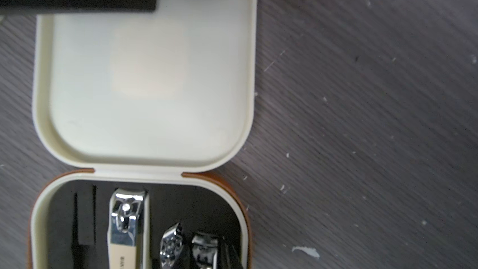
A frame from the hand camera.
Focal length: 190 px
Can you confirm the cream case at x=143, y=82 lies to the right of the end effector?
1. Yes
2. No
2
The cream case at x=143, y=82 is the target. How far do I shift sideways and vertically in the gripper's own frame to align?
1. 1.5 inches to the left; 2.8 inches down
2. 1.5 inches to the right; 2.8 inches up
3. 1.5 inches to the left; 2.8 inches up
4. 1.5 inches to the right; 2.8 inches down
3
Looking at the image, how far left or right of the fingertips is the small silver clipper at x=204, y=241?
0.2 inches to the left
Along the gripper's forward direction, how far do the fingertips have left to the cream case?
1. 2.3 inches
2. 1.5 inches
2
